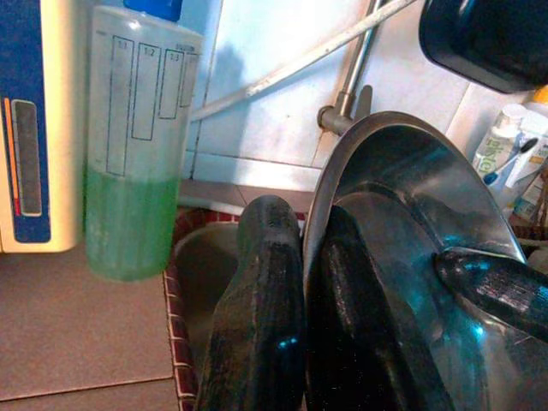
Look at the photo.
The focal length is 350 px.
Quick one: depth of pixel (123, 209)? (in metres) 0.225
Give the depth of pixel (530, 190) relative to the camera. (in metres) 0.697
What's the distance from my viewpoint to pixel (207, 361)? (in metres) 0.058
Of pixel (533, 194) and pixel (92, 35), which has the smaller depth? pixel (92, 35)
How far away does pixel (119, 19) sit from the point where this was shot? (in metres) 0.181
